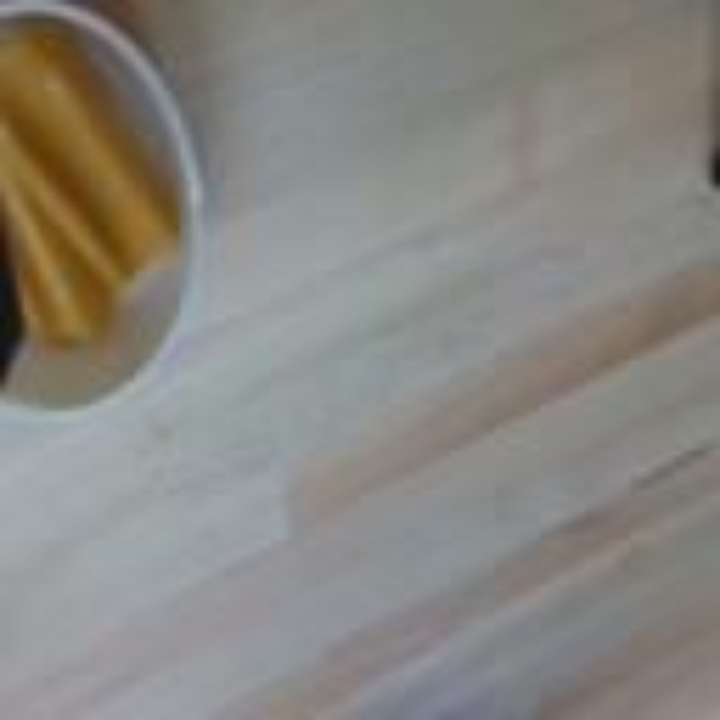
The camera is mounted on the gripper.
[request] Which is farther out, pixel (424, 98) or pixel (419, 419)? Return JSON.
[reply] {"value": "pixel (419, 419)"}
[request] Which is farther out, pixel (36, 537) or pixel (554, 469)? Return JSON.
[reply] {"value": "pixel (554, 469)"}
[request] Which is farther out, pixel (154, 430) or pixel (520, 677)? Return JSON.
[reply] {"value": "pixel (520, 677)"}
[request] How far does the camera sit from pixel (137, 542) in m? Return JSON.
[reply] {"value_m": 0.378}
[request] Judging from the image, how far is pixel (419, 419) from pixel (36, 537) in m? Return JSON.
[reply] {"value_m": 0.209}
[request] Give the 3D distance separating pixel (520, 677) and pixel (154, 430). Give it in m. Return JSON.
[reply] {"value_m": 0.297}
